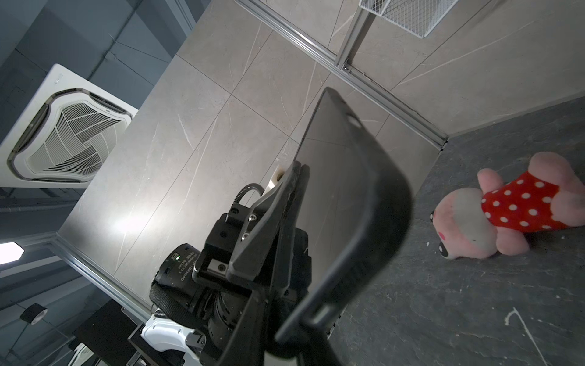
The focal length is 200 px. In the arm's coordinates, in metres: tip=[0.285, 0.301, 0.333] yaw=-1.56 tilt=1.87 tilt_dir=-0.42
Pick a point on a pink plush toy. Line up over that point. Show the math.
Pink plush toy: at (506, 209)
Spot straight below the gripper: below the picture
Offset right in the picture ~ 0.219 m
Offset up in the picture ~ 0.206 m
Picture right, in the arm's axes = (cos(yaw), sin(yaw)) = (cos(-1.56), sin(-1.56)) = (0.011, -1.000)
Picture up, in the arm's axes = (-sin(yaw), cos(yaw)) = (1.000, 0.011)
Move = offset right * picture right + offset up * picture up = 0.219 * (0.011, -1.000) + 0.206 * (1.000, 0.011) = (0.208, -0.217) m
Target = tip + move = (0.285, 0.301) + (0.208, -0.217) = (0.493, 0.084) m
Length of the move = sqrt(0.208**2 + (-0.217)**2) = 0.301 m
Lined up before the move (within 0.02 m)? 0.301 >= 0.02, so no
